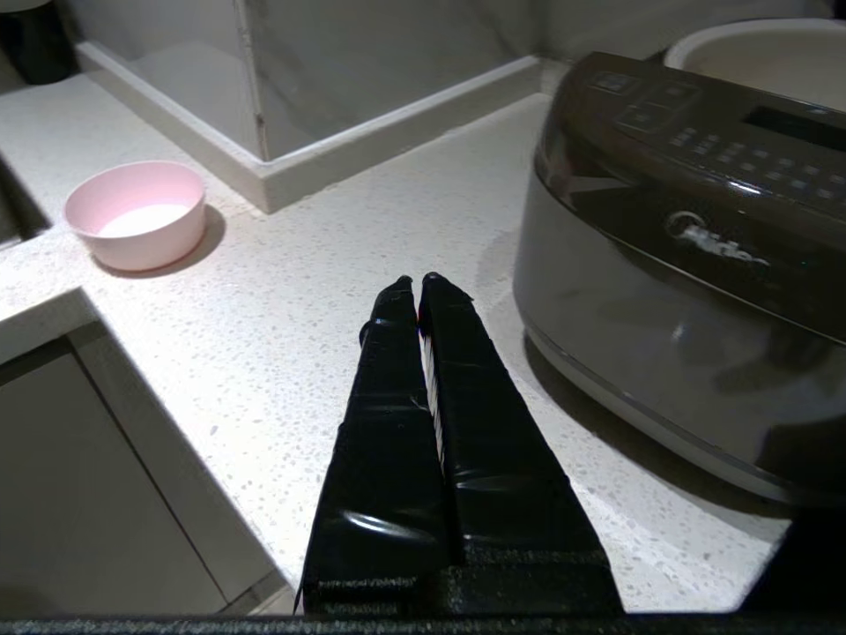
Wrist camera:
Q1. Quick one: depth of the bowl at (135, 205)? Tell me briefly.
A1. From where the picture was taken, the bowl at (135, 205) is about 53.2 centimeters away.

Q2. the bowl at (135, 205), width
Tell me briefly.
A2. The breadth of the bowl at (135, 205) is about 11.9 centimeters.

